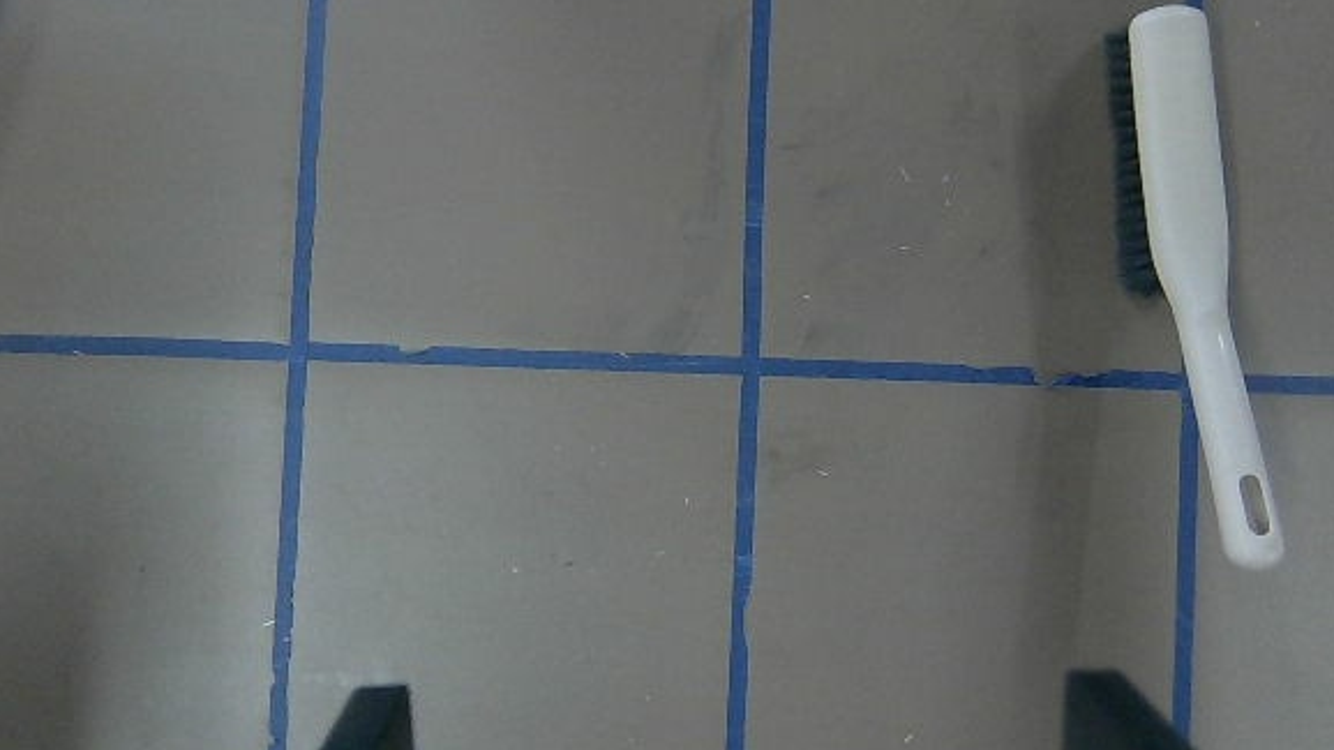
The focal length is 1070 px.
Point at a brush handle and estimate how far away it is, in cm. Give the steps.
Location: (1212, 365)
Edges: (1204, 311), (1257, 567)
Size in the image = √((1257 - 1204)² + (567 - 311)²) = 261 px
Physical size ≈ 12.0 cm
Depth = focal length · physical size / size in the image = 1070 · 12.0 / 261 = 49.2 cm
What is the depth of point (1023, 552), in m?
0.569
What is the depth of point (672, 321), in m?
0.573
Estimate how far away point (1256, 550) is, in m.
0.478
